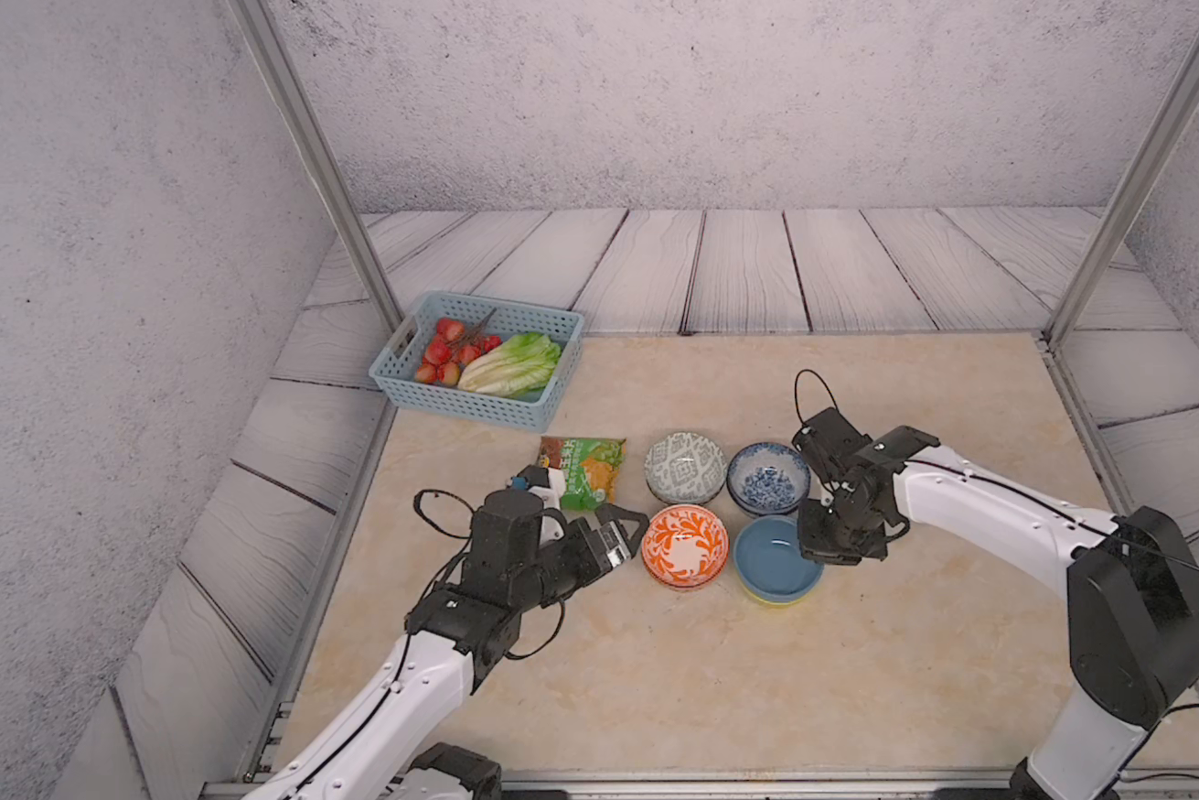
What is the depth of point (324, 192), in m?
1.01
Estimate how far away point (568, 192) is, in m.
1.06
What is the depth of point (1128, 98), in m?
0.95
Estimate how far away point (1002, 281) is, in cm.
119.0
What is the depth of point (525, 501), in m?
0.67
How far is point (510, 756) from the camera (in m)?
0.81
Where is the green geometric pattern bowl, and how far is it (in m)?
(684, 469), 1.020 m
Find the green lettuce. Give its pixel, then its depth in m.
(523, 367), 1.108 m
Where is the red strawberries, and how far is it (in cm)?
(454, 345), 116.3 cm
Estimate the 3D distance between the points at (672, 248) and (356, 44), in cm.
51.7
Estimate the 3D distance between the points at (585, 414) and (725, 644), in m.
0.44
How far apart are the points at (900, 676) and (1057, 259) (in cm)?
73.8
